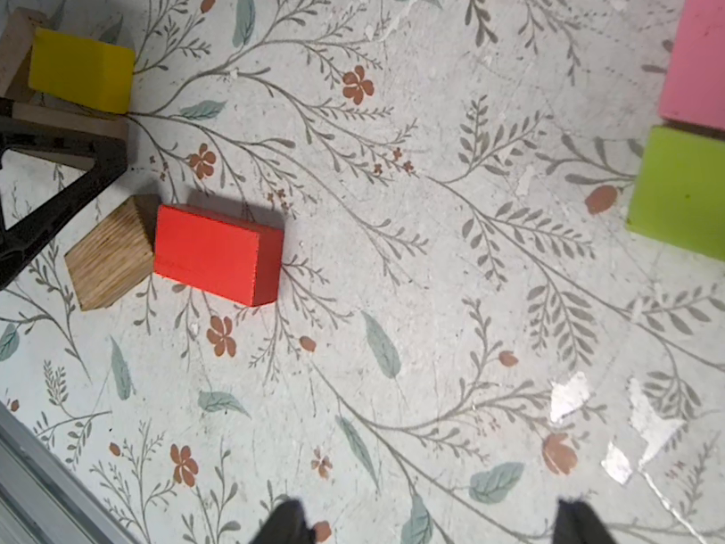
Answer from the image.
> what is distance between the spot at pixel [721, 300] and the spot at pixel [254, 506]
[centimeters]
about 20.8 centimeters
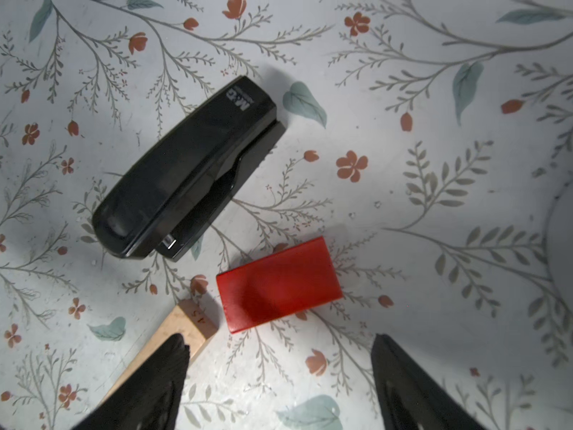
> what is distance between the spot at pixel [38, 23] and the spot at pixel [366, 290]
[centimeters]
about 30.8 centimeters
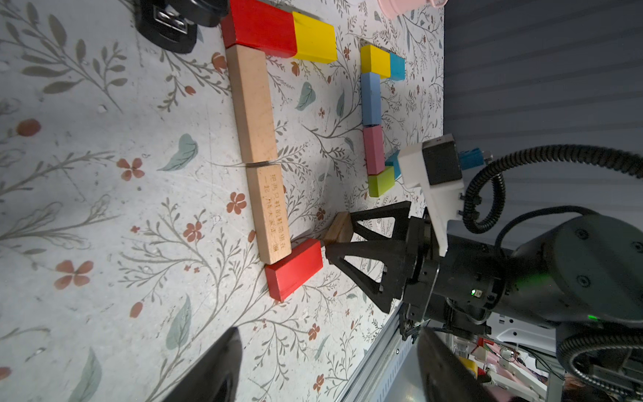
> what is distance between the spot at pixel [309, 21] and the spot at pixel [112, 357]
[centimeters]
about 26.2 centimeters
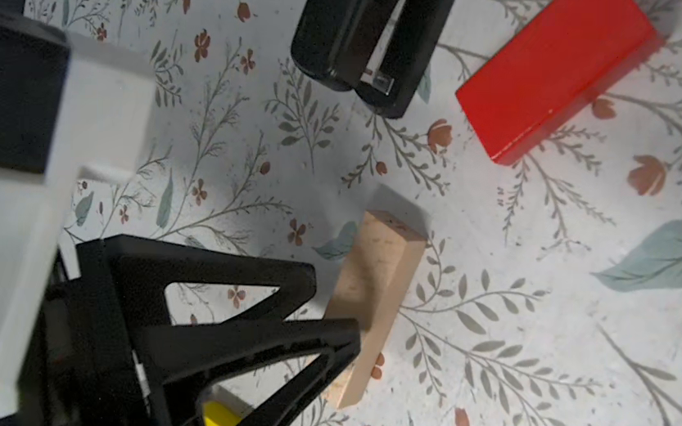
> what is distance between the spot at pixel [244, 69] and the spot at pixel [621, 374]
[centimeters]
about 22.6 centimeters
